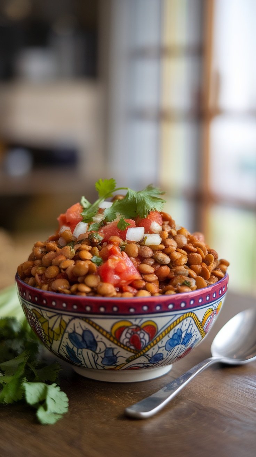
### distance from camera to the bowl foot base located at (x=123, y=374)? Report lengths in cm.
Maybe 54.7 centimeters.

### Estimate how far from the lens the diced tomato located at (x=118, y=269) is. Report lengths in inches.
Roughly 20.3 inches from the viewpoint.

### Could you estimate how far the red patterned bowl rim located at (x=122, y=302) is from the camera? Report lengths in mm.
Depth: 500 millimeters.

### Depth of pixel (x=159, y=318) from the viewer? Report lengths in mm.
Somewhere near 508 millimeters.

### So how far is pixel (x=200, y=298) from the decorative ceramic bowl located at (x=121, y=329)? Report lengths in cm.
Estimated: 5.7 centimeters.

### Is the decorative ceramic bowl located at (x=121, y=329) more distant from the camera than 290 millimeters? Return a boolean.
true

